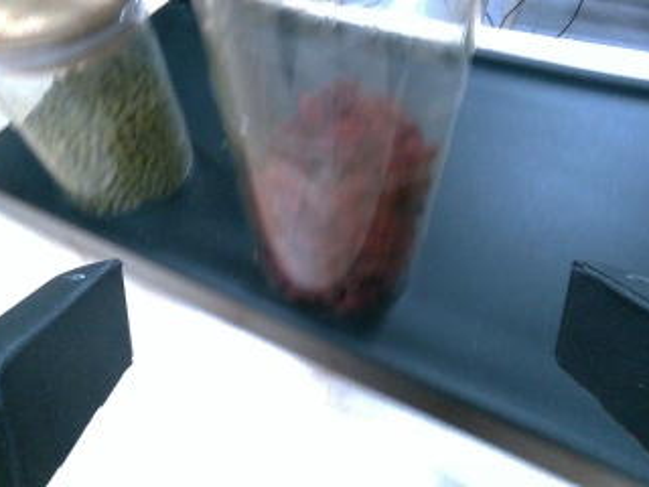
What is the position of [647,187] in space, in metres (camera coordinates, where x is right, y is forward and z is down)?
(0.141, 0.197, -0.024)

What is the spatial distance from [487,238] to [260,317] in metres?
0.10

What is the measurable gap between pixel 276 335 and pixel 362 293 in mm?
40

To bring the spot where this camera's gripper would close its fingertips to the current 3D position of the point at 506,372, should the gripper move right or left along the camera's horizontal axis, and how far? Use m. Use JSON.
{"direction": "right", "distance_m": 0.057}

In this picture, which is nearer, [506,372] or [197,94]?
[506,372]

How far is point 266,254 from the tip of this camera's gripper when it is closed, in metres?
0.05

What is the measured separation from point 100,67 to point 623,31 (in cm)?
93.8

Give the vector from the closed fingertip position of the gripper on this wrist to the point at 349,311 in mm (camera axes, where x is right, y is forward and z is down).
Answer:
(5, 51, 19)

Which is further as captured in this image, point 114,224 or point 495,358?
point 114,224

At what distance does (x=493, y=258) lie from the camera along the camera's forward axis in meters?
0.18

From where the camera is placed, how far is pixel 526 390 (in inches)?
5.79

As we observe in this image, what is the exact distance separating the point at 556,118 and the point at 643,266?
0.09 metres

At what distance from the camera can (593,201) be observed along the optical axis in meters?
0.19

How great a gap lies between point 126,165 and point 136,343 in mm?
73

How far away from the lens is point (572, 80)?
0.24 meters

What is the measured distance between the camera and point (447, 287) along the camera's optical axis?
172mm

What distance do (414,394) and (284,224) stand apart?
0.08 m

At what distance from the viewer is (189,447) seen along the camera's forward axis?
0.489 feet

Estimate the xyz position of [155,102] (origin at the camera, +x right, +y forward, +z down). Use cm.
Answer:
(-6.8, 17.4, -5.7)

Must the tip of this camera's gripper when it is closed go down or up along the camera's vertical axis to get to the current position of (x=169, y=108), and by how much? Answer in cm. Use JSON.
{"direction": "up", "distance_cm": 6.4}

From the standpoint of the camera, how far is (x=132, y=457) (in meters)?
0.15

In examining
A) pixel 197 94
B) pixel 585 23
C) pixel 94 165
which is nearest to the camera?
pixel 94 165

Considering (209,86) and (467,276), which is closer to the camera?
(467,276)

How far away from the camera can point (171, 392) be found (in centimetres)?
16.0

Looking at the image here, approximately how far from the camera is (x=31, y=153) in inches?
8.72

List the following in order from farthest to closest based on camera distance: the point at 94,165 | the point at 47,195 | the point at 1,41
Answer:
the point at 47,195 → the point at 94,165 → the point at 1,41

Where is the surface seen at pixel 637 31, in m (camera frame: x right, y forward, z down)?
(0.540, 0.780, -0.366)
